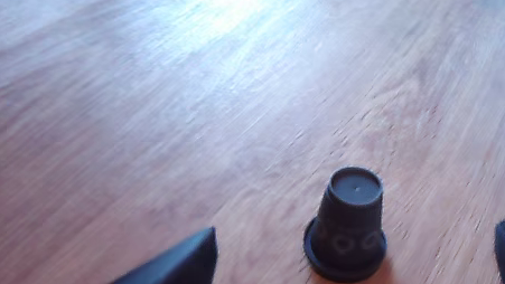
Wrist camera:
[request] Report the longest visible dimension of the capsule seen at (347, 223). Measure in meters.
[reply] About 0.048 m.
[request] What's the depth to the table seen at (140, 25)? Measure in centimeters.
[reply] About 37.1 cm.
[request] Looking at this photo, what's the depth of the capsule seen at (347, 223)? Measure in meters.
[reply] About 0.199 m.
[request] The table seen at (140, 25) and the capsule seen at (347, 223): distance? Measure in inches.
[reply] About 9.9 in.
